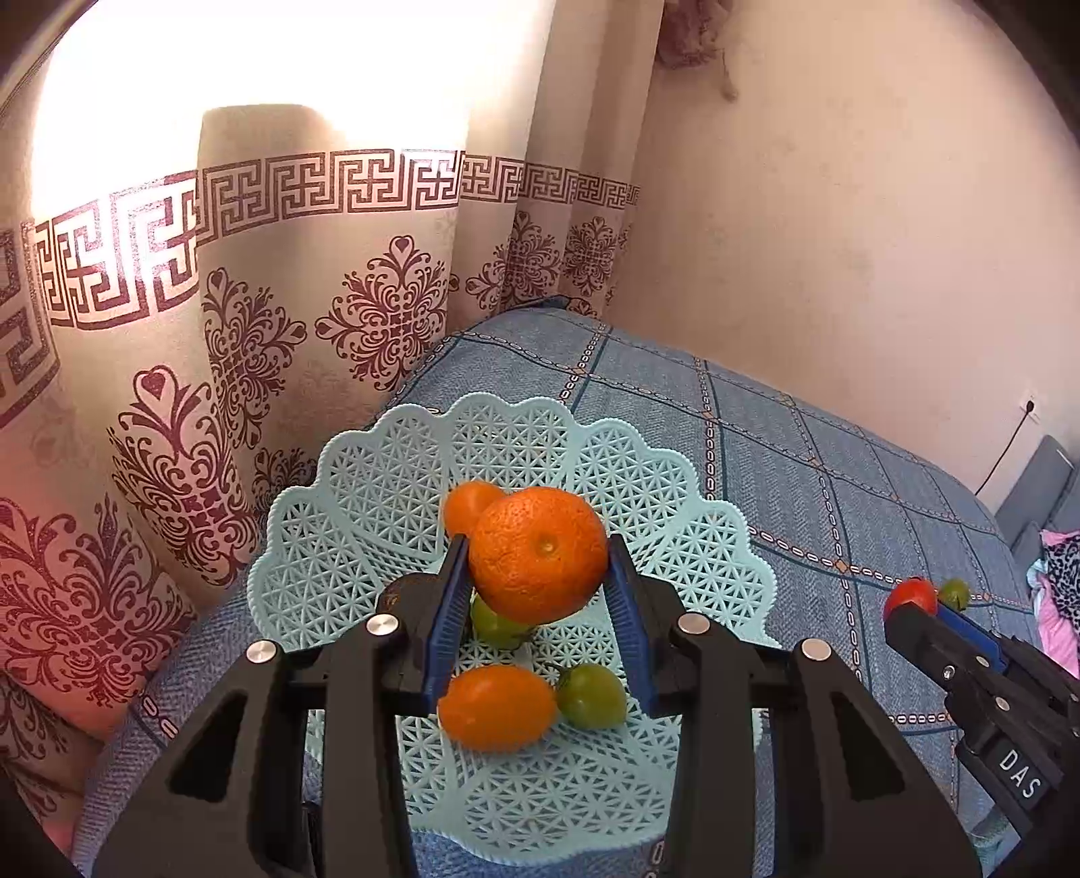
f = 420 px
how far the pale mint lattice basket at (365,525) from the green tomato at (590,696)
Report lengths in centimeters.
12.7 centimeters
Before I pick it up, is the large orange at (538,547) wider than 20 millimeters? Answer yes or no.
yes
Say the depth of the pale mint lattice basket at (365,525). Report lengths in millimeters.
185 millimeters
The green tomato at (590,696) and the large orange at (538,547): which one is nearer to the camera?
the large orange
